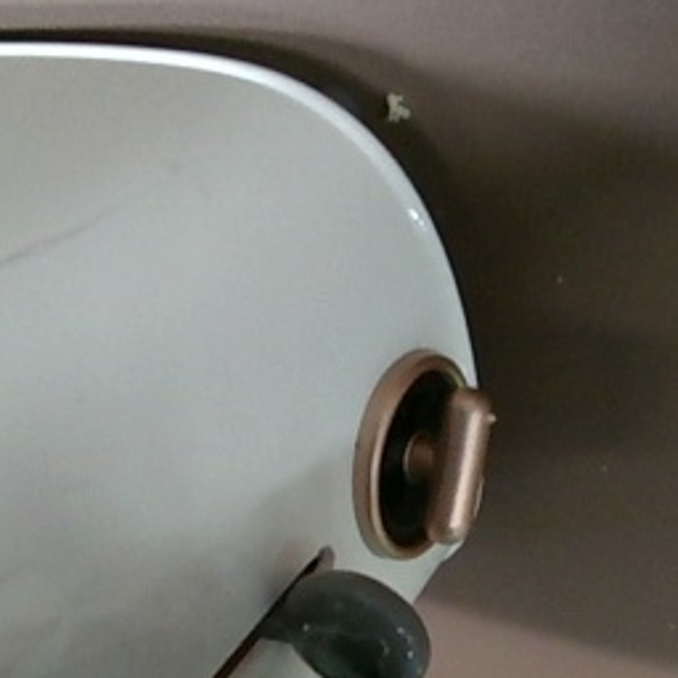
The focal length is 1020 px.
After turning the picture upside down, would the small grey toaster button at x=356, y=629 end up nearer the top edge than the bronze round dial?
Answer: yes
In OpenGL-style texture coordinates with v = 0 at the bottom of the image, which has the smaller v, the bronze round dial or the small grey toaster button at x=356, y=629?
Answer: the small grey toaster button
